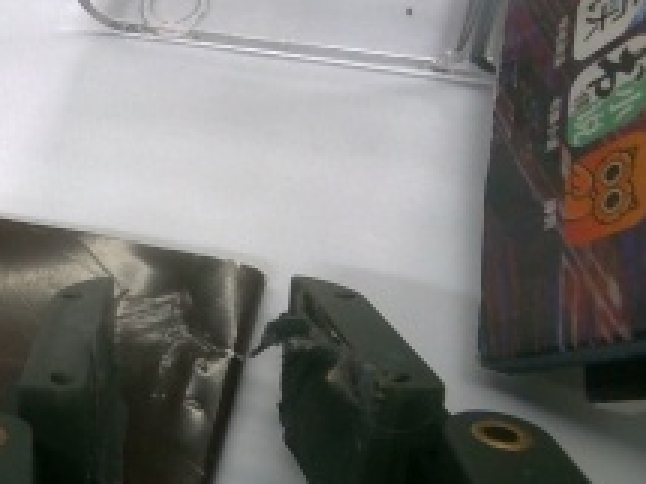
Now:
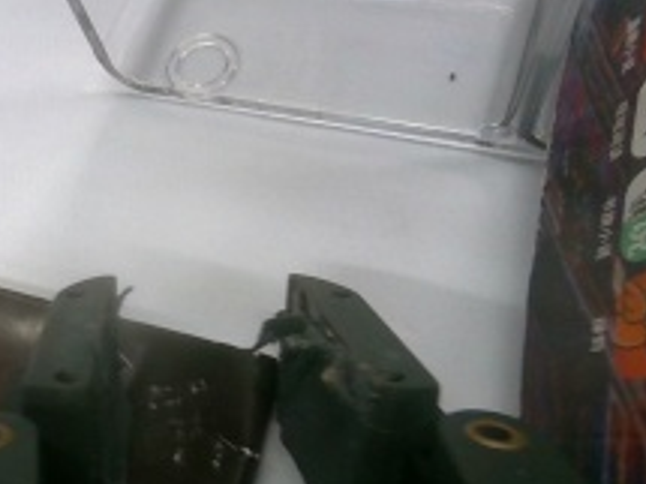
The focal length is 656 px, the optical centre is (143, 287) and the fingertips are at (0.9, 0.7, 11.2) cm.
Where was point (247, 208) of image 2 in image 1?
[224, 136]
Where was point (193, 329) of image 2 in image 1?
[174, 242]
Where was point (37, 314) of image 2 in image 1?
[21, 242]
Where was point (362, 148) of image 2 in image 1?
[327, 78]
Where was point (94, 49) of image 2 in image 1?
out of view
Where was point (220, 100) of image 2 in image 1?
[193, 36]
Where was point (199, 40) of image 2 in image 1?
out of view
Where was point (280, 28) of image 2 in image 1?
out of view
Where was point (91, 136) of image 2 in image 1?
[69, 74]
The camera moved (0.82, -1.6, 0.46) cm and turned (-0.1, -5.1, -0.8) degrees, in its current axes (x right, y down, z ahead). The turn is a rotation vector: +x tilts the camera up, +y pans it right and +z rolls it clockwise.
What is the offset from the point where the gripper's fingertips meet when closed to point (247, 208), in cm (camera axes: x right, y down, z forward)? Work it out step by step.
Match in image 1: (224, 136)
Lens distortion: small
Corrected for the turn = (224, 136) rotated by (0.1, 5.1, 0.8) degrees = (286, 134)
Disparity in y = 134 - 208 = -74 px
Pixels from centre = 134 - 287 = -153 px
Depth = (focal length * move down - pixels from centre * move ahead) / disparity = (656 * (-1.6) - (-153) * 0.46) / (-74) = (-1049.6 - (-70.38)) / (-74) = -979.22 / (-74) = 13.2 cm
Right of the camera = (x - centre x) * depth / focal length = (247 - 143) * 13.2 / 656 = 2.1 cm
Down from the camera = (y - centre y) * depth / focal length = (208 - 287) * 13.2 / 656 = -1.6 cm
Offset = (right, down, depth) - fingertips = (2.1, -1.6, 13.2) - (0.9, 0.7, 11.2) = (1.2, -2.3, 2.0) cm
Between the fingers? no
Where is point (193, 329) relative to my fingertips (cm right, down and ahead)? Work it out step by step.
Match in image 1: (174, 242)
Lens distortion: small
Corrected for the turn = (174, 242) rotated by (0.1, 5.1, 0.8) degrees = (234, 241)
Disparity in y = 241 - 329 = -88 px
Pixels from centre = 241 - 287 = -46 px
Depth = (focal length * move down - pixels from centre * move ahead) / disparity = (656 * (-1.6) - (-46) * 0.46) / (-88) = (-1049.6 - (-21.16)) / (-88) = -1028.44 / (-88) = 11.7 cm
Right of the camera = (x - centre x) * depth / focal length = (193 - 143) * 11.7 / 656 = 0.9 cm
Down from the camera = (y - centre y) * depth / focal length = (329 - 287) * 11.7 / 656 = 0.7 cm
Offset = (right, down, depth) - fingertips = (0.9, 0.7, 11.7) - (0.9, 0.7, 11.2) = (0.0, 0.0, 0.5) cm
Between the fingers? yes
